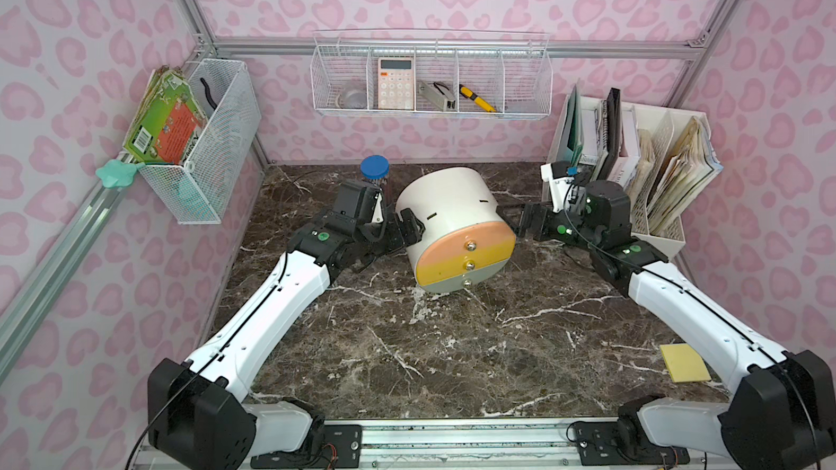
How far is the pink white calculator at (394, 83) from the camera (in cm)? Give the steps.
Edges: (394, 57), (394, 109)
Actual size ~ 12.6 cm
Size in pixels = 109 - 57 = 52 px
Focal length ~ 400 px
Depth = focal length * actual size / size in pixels = 400 * 12.6 / 52 = 96.9 cm
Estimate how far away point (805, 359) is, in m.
0.423
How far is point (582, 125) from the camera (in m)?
0.935
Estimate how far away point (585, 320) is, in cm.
91.1
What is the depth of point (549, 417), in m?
0.789
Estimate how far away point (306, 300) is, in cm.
51.6
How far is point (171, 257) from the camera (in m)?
0.862
